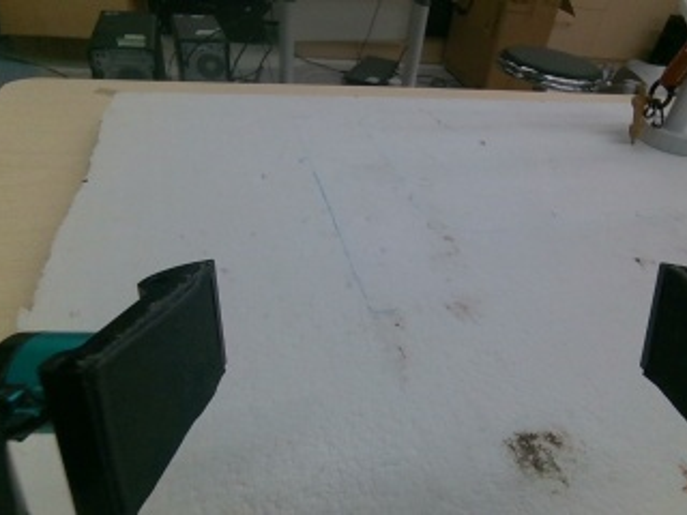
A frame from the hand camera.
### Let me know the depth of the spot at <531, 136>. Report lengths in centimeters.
~38.8cm

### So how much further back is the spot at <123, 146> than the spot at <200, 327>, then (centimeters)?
~22.8cm

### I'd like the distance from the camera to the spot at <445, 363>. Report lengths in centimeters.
~19.2cm

